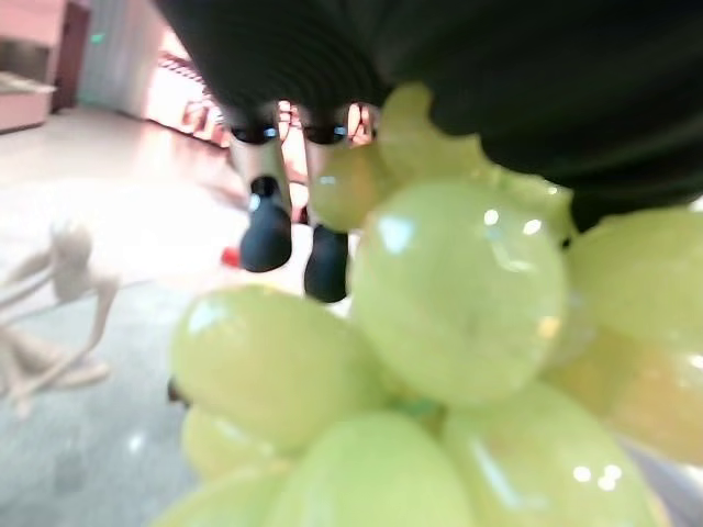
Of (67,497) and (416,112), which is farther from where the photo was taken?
(67,497)

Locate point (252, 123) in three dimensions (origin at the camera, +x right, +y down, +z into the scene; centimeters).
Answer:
(-2.9, -4.2, 9.2)

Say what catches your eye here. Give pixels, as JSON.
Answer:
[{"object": "grapes", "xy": [461, 296]}]

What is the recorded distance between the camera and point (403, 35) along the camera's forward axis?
0.051 m

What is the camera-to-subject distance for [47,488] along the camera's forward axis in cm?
32.4

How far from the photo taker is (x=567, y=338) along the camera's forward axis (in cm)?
6.1

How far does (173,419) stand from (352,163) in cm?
47.1

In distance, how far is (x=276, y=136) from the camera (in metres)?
0.101

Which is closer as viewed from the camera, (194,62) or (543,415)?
(543,415)

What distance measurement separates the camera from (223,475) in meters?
0.064

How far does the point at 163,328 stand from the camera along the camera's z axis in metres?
0.558

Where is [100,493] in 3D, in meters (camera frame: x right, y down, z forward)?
(-0.263, 0.216, 0.341)

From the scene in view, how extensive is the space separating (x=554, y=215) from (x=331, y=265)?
0.060m

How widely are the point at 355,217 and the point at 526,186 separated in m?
0.043

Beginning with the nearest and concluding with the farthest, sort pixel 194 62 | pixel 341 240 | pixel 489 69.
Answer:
1. pixel 489 69
2. pixel 194 62
3. pixel 341 240

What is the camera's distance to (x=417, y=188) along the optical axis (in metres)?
0.062

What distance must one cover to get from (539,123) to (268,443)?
70 millimetres

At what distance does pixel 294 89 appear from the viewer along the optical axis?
0.077 metres
